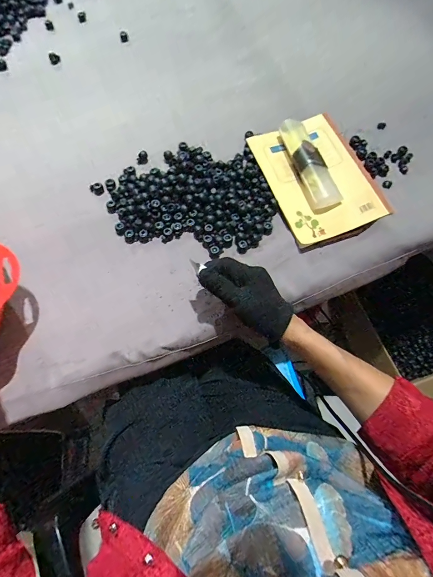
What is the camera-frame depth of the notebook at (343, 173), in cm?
45.8
